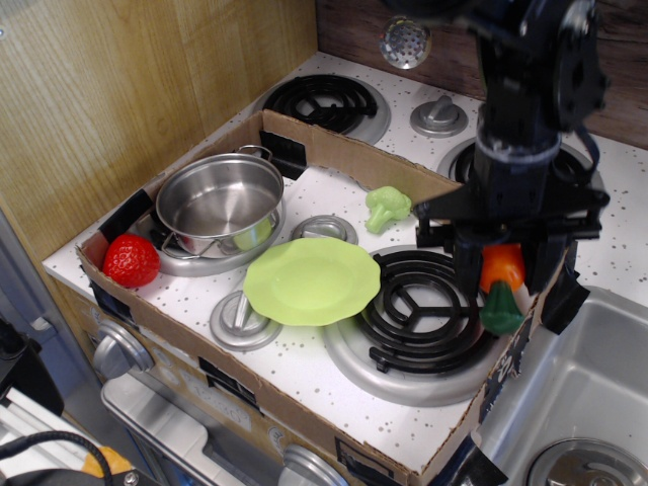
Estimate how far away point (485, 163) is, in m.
0.320
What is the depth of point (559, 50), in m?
0.246
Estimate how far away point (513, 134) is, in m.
0.290
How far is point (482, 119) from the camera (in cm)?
32.2
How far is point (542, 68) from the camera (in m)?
0.280
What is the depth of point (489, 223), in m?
0.350
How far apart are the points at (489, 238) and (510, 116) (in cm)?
8.3
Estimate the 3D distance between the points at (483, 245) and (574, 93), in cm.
10.6
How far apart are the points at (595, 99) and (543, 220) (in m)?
0.081
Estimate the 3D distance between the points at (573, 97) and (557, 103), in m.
0.011
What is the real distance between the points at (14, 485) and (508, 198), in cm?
27.0
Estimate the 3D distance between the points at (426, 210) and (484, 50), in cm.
9.1
